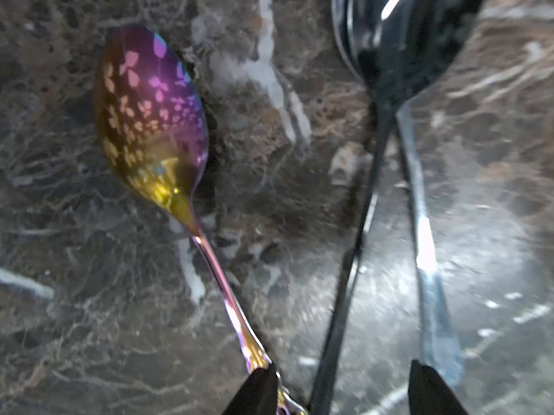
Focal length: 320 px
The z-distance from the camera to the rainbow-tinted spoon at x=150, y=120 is 4 inches.
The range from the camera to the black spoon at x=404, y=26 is 3 inches.
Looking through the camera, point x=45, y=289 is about 6 inches away.
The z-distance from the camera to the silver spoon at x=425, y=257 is 5 inches.
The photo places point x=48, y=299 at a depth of 6 inches.
